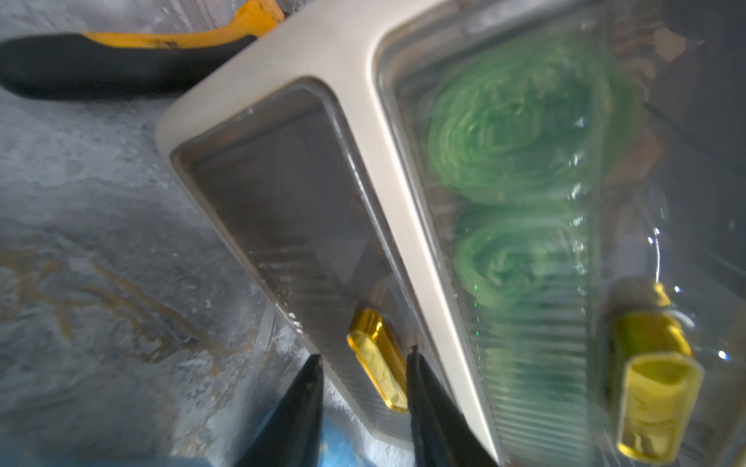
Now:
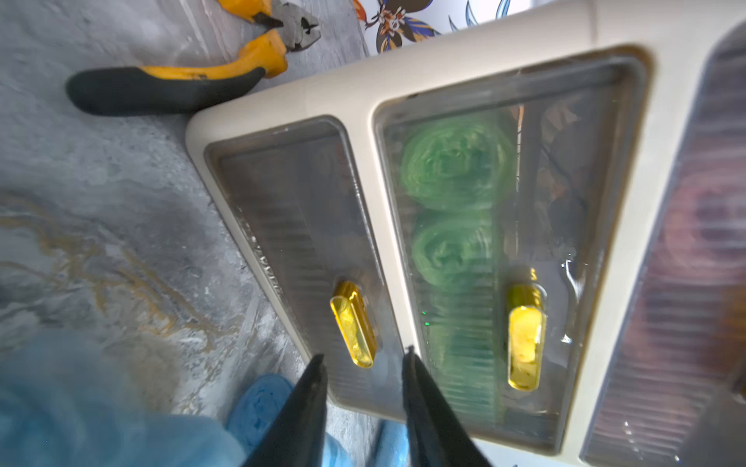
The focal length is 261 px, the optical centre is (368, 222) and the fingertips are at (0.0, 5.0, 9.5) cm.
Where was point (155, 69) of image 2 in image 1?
[104, 35]
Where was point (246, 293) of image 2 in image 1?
[258, 303]
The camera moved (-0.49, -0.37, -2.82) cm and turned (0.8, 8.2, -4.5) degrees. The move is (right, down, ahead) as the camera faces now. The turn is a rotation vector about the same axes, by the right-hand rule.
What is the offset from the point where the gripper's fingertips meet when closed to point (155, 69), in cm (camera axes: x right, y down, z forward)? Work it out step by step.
In image 1: (104, 35)
Lens distortion: small
Corrected for the turn = (104, 35) rotated by (-0.8, -8.2, 4.5) degrees = (39, -17)
Shift in x = 39 - 155 = -116 px
Pixels from centre = 39 - 368 = -329 px
Depth = (focal length × move right - pixels from centre × move ahead) / shift = (261 × (-0.49) - (-329) × (-2.82)) / (-116) = (-127.89 - 927.78) / (-116) = -1055.67 / (-116) = 9.1 cm
Right of the camera ≈ -7.5 cm
Down from the camera ≈ -5.0 cm
Offset = (right, down, depth) - fingertips = (-7.5, -5.0, 9.1) - (0.0, 5.0, 9.5) = (-7.5, -10.0, -0.4) cm
Between the fingers? no
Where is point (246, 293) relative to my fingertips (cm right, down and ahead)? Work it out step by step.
In image 1: (258, 303)
Lens distortion: small
Corrected for the turn = (258, 303) rotated by (-0.8, -8.2, 4.5) degrees = (203, 302)
Shift in x = 203 - 246 = -43 px
Pixels from centre = 203 - 368 = -165 px
Depth = (focal length × move right - pixels from centre × move ahead) / shift = (261 × (-0.49) - (-165) × (-2.82)) / (-43) = (-127.89 - 465.3) / (-43) = -593.19 / (-43) = 13.8 cm
Right of the camera ≈ -6.4 cm
Down from the camera ≈ 3.5 cm
Offset = (right, down, depth) - fingertips = (-6.4, 3.5, 13.8) - (0.0, 5.0, 9.5) = (-6.4, -1.5, 4.3) cm
Between the fingers? no
